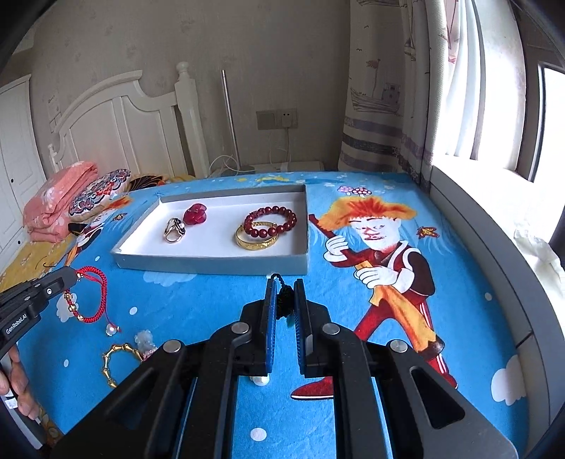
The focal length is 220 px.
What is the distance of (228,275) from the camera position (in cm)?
25.4

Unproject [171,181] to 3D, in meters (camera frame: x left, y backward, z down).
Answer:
(0.536, -0.921, -0.249)

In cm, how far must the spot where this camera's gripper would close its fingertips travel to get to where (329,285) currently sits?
11.3

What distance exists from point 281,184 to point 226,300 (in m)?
0.282

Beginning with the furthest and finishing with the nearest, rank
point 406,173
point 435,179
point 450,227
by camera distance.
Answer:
1. point 406,173
2. point 435,179
3. point 450,227

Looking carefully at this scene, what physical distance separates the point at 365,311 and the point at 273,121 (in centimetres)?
88.3

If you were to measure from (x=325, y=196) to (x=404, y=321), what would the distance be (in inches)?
10.15

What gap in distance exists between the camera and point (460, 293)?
188 millimetres

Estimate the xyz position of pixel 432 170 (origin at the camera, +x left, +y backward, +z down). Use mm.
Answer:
(-290, -341, -123)

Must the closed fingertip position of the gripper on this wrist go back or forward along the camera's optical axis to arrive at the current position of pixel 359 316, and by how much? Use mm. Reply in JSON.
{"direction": "forward", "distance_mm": 65}

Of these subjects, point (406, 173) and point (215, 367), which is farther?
point (406, 173)

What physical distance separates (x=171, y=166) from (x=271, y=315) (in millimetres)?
1125

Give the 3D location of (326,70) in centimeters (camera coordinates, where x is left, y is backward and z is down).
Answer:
(-17.6, -70.0, -67.4)

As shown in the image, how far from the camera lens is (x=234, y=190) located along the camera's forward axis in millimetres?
374

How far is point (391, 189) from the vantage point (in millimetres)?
395

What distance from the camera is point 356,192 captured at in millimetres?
391

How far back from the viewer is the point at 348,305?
0.206m

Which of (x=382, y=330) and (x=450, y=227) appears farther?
(x=450, y=227)

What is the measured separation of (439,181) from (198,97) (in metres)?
0.984

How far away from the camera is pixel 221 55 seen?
67.8cm

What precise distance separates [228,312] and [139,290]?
14.0 centimetres

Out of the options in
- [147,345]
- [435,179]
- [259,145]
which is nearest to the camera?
[147,345]

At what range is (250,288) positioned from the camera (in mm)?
236

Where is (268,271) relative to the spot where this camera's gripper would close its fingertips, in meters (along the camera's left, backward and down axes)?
(0.018, -0.114, 0.007)

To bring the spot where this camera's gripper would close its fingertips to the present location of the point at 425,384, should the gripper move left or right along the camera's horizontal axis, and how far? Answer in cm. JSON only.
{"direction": "right", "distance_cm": 4.1}

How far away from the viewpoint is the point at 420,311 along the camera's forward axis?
0.185 meters
